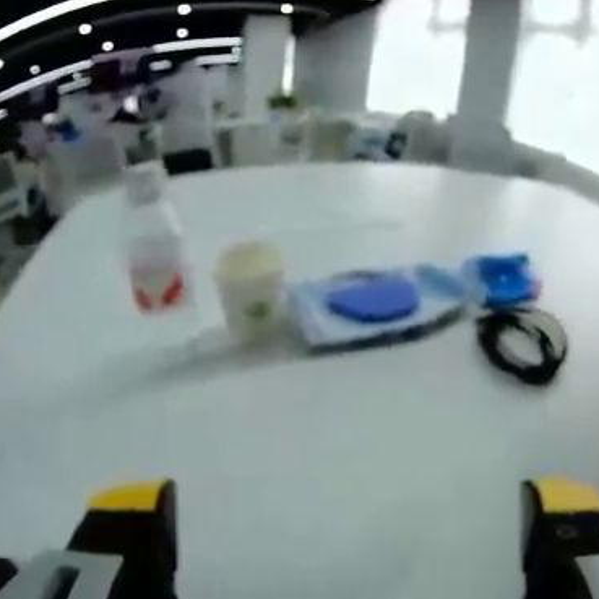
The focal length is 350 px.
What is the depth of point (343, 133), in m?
2.794
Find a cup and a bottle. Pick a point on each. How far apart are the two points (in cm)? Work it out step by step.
Cup: pixel (247, 273), depth ≈ 27.2 cm
Bottle: pixel (158, 265), depth ≈ 23.1 cm
Difference in the image plane ≈ 6.2 cm
Depth difference = 27.2 - 23.1 = 4.1 cm
Straight-line distance = √(difference in the image plane² + depth difference²) = √(6.2² + 4.1²) = 7.4 cm
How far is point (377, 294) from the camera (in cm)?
38.7
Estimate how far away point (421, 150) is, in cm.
214.5
